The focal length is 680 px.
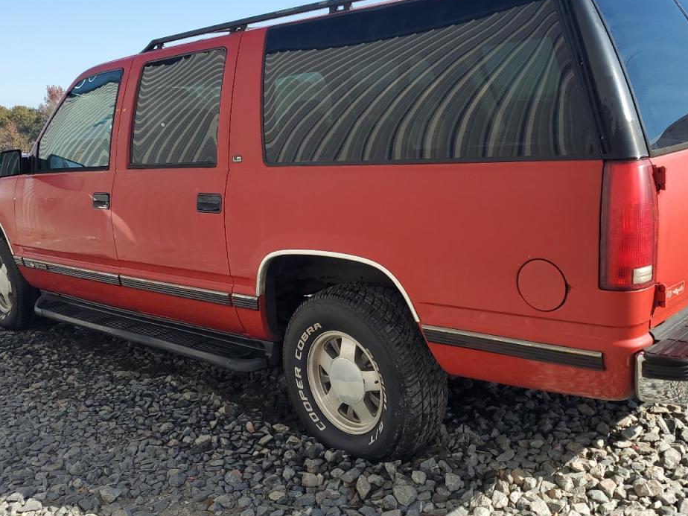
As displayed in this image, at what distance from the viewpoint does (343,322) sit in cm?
305

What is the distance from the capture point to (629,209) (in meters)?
2.16

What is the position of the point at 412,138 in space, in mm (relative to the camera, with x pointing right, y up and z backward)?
(278, 489, -2729)

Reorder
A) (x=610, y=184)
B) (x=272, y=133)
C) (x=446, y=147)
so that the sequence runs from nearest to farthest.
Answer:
1. (x=610, y=184)
2. (x=446, y=147)
3. (x=272, y=133)

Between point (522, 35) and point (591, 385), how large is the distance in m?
1.31

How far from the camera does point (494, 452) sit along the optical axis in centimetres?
312

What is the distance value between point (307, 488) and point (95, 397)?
183cm

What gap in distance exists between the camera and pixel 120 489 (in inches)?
125

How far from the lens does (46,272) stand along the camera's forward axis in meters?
5.00

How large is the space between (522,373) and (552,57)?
1.18m

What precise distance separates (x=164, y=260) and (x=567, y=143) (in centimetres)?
242

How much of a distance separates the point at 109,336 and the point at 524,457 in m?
3.67

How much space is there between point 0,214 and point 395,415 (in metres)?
3.94

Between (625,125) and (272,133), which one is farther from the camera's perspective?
(272,133)

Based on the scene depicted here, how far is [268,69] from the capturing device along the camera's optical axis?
335 centimetres

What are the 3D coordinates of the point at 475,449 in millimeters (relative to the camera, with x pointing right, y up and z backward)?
(608, -880, -3133)

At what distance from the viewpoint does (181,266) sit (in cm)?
380

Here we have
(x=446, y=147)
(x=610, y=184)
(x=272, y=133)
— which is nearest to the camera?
(x=610, y=184)

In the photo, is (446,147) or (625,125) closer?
(625,125)

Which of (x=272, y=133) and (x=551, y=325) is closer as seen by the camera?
(x=551, y=325)

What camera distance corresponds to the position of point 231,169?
3.44 meters

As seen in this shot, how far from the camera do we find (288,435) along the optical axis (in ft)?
11.6

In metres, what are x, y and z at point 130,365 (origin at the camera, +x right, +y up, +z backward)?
(-1.46, -0.74, -4.79)
